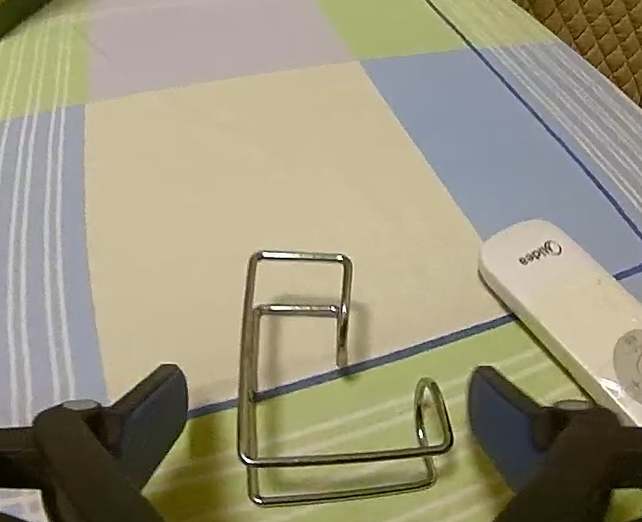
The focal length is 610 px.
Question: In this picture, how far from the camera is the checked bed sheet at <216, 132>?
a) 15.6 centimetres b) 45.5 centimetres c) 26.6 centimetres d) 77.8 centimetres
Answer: c)

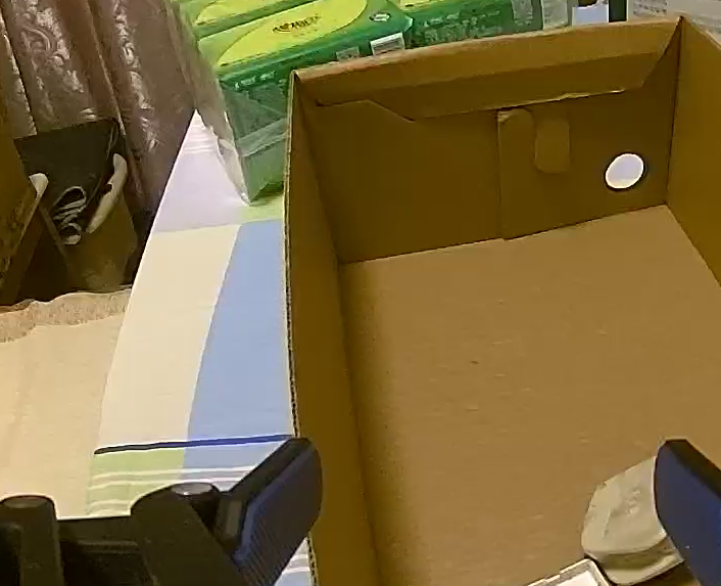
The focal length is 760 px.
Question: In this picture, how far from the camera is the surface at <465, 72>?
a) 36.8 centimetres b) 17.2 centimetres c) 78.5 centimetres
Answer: a)

